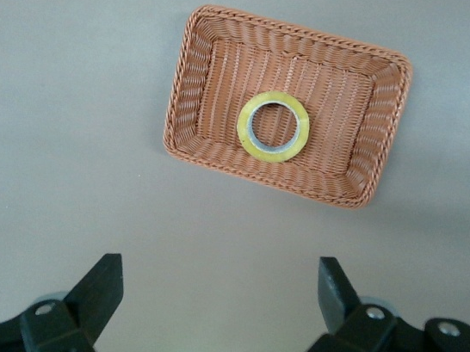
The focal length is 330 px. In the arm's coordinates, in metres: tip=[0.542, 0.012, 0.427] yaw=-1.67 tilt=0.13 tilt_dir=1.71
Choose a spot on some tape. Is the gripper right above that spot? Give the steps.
Tape: at (272, 154)
Where the gripper would land: (267, 157)
Gap right in the picture ≈ 0.008 m
Gap up in the picture ≈ 0.006 m
Picture right, in the arm's axes = (cos(yaw), sin(yaw)) = (cos(-1.67), sin(-1.67)) = (-0.099, -0.995)
Picture up, in the arm's axes = (-sin(yaw), cos(yaw)) = (0.995, -0.099)
Move = gap right · picture right + gap up · picture up = 0.008 · (-0.099, -0.995) + 0.006 · (0.995, -0.099) = (0.005, -0.009) m
Target = tip + move = (0.542, 0.012) + (0.005, -0.009) = (0.547, 0.003) m
Length of the move = √(0.005² + (-0.009)²) = 0.010 m
Lined up (within 0.02 m)? 0.010 < 0.02, so yes
